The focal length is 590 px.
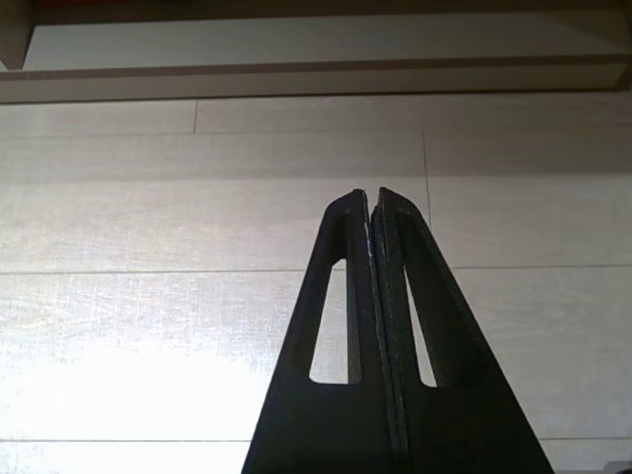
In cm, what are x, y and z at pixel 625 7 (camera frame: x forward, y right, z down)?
(75.1, 39.4, -29.3)

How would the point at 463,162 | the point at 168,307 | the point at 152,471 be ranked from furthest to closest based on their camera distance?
the point at 463,162, the point at 168,307, the point at 152,471

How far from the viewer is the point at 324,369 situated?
0.64m

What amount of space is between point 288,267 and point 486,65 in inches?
13.94

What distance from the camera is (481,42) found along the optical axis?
0.74 meters

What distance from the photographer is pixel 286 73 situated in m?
0.76

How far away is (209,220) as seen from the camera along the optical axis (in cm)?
75.2

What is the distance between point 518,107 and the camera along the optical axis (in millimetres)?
792

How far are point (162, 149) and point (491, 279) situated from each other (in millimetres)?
451

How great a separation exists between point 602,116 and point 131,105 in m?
0.63

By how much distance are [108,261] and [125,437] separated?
0.21m

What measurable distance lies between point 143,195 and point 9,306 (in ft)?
0.69

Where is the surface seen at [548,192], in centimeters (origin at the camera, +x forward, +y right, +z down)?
(74.5, 29.2, -5.6)

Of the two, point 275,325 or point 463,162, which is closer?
point 275,325

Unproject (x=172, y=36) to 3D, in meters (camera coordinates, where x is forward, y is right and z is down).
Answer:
(0.768, -0.185, -0.259)

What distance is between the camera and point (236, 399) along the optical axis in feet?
2.19

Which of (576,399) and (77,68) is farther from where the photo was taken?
(77,68)

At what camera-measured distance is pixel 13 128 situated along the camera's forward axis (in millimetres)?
815

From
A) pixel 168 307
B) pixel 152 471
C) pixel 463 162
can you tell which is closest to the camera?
pixel 152 471

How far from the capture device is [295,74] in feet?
2.50

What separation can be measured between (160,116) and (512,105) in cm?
47.3

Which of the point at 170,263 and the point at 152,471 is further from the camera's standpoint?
the point at 170,263

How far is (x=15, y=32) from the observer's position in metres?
0.75
